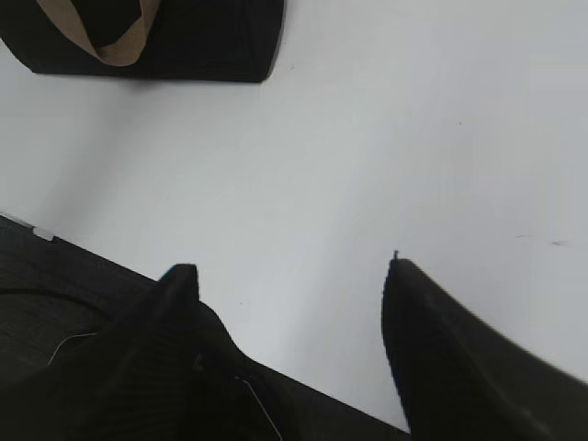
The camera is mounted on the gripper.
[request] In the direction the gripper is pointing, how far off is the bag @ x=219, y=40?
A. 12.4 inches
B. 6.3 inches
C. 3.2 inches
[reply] A
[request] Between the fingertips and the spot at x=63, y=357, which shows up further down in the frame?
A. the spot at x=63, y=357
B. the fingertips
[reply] A
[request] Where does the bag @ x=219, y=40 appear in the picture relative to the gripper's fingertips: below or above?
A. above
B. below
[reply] A
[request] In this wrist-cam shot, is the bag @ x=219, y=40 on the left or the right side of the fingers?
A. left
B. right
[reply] A
